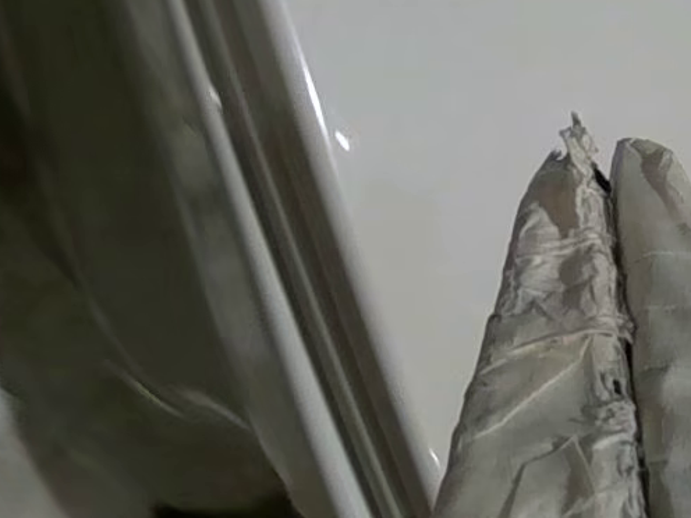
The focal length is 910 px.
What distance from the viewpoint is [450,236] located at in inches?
10.90

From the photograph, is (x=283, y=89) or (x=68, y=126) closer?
(x=283, y=89)

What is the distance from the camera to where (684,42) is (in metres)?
0.329

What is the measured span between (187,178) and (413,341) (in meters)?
0.086

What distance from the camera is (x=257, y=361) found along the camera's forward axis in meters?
0.304

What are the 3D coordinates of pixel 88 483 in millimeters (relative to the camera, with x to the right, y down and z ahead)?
(-177, 159, 694)

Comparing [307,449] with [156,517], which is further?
[156,517]

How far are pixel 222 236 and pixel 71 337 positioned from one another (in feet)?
1.427

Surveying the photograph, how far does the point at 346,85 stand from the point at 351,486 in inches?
5.07

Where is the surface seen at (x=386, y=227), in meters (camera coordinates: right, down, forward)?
(0.013, -0.009, 0.267)

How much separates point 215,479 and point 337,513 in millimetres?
444

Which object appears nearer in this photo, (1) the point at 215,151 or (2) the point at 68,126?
(1) the point at 215,151

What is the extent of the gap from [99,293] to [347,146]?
0.466 metres

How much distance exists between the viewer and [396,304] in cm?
26.7

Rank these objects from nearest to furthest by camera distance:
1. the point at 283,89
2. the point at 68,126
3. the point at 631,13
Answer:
1. the point at 283,89
2. the point at 631,13
3. the point at 68,126

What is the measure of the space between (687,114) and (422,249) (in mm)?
132

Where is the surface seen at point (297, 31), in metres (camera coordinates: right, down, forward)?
(-0.013, -0.063, 0.256)

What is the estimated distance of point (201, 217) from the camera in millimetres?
294

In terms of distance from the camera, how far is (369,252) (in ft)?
0.865

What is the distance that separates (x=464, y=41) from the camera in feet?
0.922

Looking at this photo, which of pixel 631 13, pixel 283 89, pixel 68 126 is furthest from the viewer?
pixel 68 126

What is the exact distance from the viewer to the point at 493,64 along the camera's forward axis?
0.938 ft

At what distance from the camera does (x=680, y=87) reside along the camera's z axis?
32.8 cm
